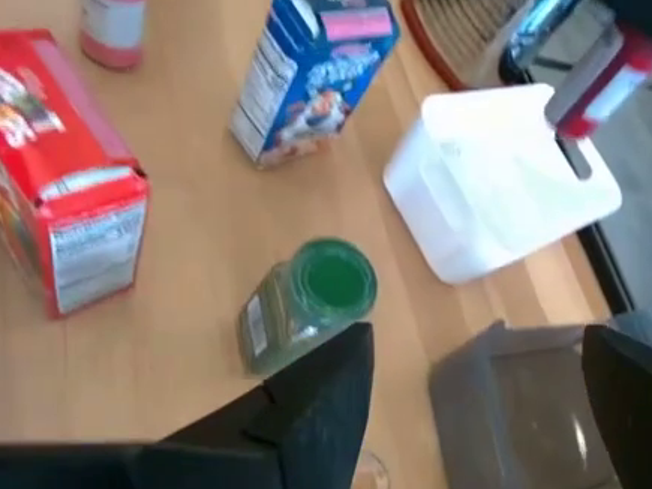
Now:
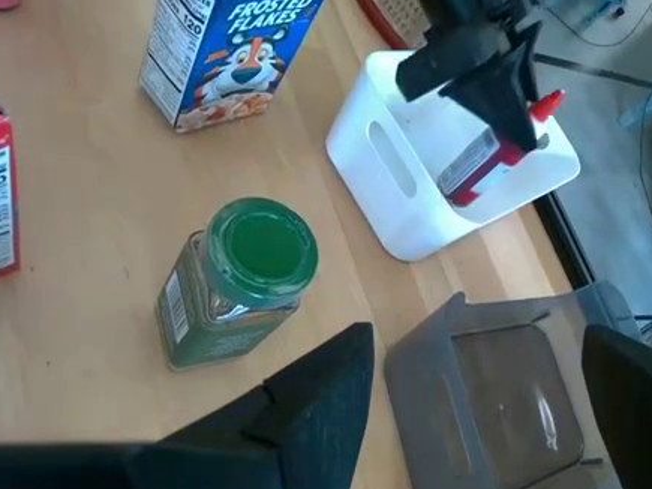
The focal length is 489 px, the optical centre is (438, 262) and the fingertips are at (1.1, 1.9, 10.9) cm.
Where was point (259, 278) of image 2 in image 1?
[328, 306]
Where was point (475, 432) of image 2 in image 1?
[510, 446]
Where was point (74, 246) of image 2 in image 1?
[174, 269]
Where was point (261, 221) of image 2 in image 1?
[333, 260]
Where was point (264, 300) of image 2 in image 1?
[331, 325]
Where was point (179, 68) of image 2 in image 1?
[263, 117]
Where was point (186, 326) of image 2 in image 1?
[265, 343]
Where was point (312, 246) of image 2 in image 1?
[372, 280]
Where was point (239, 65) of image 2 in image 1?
[312, 112]
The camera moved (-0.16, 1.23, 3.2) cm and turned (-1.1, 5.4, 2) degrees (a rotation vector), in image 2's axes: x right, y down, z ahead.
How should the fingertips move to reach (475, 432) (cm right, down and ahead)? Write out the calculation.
In image 1: (510, 446)
Lens distortion: small
Without the rotation = (510, 446) rotated by (1.1, -5.4, -2) degrees = (469, 432)
Parallax in x = 469 − 475 = -6 px, too small to triangulate
Estimated depth ≈ 24.5 cm
Right of the camera = (x − centre x) × depth ÷ focal length = (475 − 438) × 24.5 ÷ 489 = 1.9 cm
Down from the camera = (y − centre y) × depth ÷ focal length = (432 − 262) × 24.5 ÷ 489 = 8.5 cm
From the fingertips = (right, down, depth) − fingertips = (1.9, 8.5, 24.5) − (1.1, 1.9, 10.9) = (0.8, 6.6, 13.6) cm
Is that point where the fingertips would close? no
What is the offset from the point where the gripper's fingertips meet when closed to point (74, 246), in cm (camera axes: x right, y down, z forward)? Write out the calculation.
In image 1: (174, 269)
Lens distortion: small, but there's too little parallax to triangulate reliably
Estimated depth ≈ 24.8 cm
Right of the camera ≈ -18.7 cm
Down from the camera ≈ -0.8 cm
From the fingertips = (right, down, depth) − fingertips = (-18.7, -0.8, 24.8) − (1.1, 1.9, 10.9) = (-19.8, -2.7, 13.9) cm
Is that point where the fingertips would close? no
